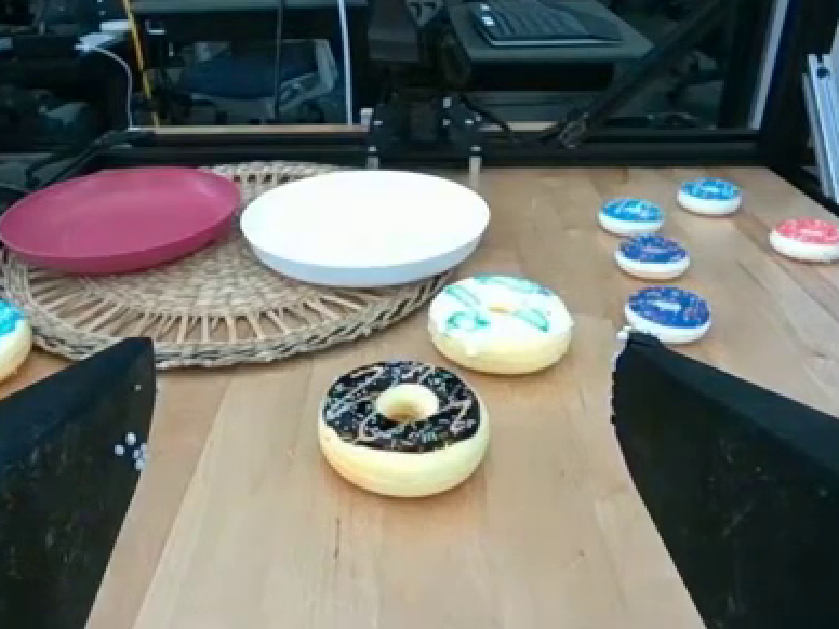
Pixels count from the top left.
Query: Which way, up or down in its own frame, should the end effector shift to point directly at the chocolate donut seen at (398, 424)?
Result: Go down.
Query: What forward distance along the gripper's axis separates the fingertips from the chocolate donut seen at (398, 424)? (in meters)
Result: Something like 0.183 meters.
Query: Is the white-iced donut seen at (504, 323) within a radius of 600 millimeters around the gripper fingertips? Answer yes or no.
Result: yes
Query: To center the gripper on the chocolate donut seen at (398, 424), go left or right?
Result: Hmm, right.
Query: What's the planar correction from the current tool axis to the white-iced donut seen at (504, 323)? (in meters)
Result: It's 0.092 meters right and 0.121 meters down.
